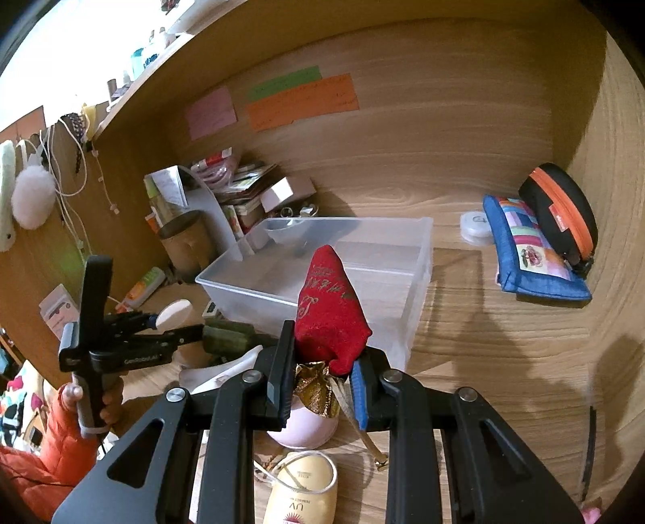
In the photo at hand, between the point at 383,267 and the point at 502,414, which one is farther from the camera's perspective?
the point at 383,267

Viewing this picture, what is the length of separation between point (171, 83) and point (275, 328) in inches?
16.45

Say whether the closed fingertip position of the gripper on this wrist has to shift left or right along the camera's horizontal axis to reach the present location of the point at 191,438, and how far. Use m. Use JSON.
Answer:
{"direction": "left", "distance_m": 0.038}

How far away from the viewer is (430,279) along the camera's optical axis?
0.963 ft

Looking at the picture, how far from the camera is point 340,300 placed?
0.105m

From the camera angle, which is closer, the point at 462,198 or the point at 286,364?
the point at 286,364

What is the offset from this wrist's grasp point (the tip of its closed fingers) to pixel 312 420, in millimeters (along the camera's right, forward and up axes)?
(-6, 26, -72)

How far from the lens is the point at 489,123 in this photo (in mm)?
251

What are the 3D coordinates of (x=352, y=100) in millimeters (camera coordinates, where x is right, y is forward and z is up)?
(53, 320, 260)

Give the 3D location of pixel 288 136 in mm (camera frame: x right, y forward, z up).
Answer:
(-54, 399, 236)

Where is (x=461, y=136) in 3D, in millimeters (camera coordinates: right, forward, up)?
(212, 286, 196)

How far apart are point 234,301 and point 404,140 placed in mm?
331

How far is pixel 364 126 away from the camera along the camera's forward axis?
341mm

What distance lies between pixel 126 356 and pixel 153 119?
563 millimetres

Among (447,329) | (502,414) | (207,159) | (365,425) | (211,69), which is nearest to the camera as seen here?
(365,425)

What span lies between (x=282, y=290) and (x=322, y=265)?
0.222 metres

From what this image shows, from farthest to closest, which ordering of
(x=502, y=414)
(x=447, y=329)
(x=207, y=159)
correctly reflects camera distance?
(x=207, y=159)
(x=447, y=329)
(x=502, y=414)

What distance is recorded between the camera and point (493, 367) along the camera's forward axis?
0.176 metres

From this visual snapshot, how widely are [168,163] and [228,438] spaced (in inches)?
25.39

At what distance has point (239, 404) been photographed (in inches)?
2.36

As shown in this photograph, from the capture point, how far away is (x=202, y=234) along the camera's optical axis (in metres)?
0.405

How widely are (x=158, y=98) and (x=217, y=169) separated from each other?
0.201m

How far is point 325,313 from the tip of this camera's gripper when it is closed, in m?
0.035

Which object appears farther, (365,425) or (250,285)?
(250,285)

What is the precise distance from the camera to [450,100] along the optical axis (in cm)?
26.0

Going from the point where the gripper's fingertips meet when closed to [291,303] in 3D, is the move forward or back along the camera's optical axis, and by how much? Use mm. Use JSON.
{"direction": "forward", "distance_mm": 80}

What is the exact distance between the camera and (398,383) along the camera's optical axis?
71mm
